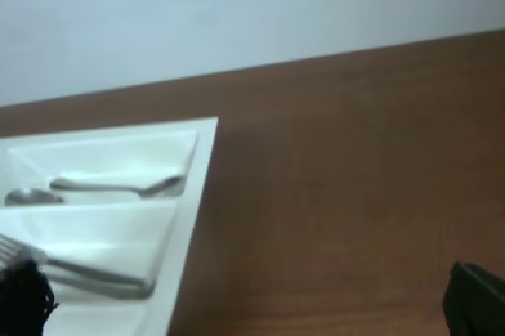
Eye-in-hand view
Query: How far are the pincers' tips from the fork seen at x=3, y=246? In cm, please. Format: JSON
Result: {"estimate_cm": 43.5}
